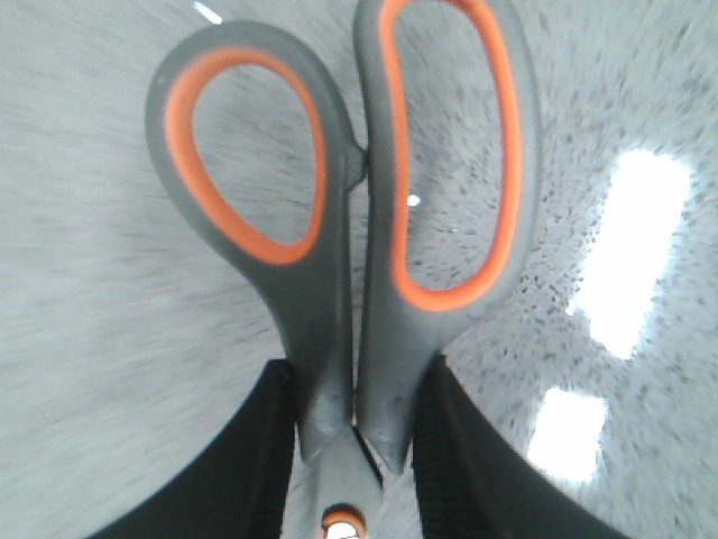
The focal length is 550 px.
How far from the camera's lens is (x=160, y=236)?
219 mm

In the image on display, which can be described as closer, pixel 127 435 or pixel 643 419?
pixel 643 419

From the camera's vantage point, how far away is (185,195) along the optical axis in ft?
0.358

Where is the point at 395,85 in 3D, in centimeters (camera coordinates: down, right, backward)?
(-2.9, 0.6, -10.1)

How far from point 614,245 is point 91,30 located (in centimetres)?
20.9

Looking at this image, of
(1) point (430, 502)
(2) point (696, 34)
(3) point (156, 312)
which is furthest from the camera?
(3) point (156, 312)

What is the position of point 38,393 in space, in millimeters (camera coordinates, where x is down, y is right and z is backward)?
(62, -136, -236)

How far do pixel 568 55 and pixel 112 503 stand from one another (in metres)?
0.247

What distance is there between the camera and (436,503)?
91 mm

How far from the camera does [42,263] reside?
0.230m

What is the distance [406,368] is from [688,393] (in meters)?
0.129

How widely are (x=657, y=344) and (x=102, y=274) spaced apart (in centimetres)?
20.8

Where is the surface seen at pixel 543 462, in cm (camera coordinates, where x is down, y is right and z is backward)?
(7.6, 6.5, -19.7)

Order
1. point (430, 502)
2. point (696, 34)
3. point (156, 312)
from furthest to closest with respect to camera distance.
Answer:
point (156, 312)
point (696, 34)
point (430, 502)

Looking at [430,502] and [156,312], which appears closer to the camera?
[430,502]

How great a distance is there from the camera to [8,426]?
0.241 meters

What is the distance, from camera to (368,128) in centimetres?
10.4

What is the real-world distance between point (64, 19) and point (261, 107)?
0.288ft

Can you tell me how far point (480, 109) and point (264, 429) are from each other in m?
0.142

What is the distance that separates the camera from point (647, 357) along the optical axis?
188 millimetres

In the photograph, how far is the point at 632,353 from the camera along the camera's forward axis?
0.188 metres

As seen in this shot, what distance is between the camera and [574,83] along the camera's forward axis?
0.186 metres

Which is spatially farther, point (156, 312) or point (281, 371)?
point (156, 312)
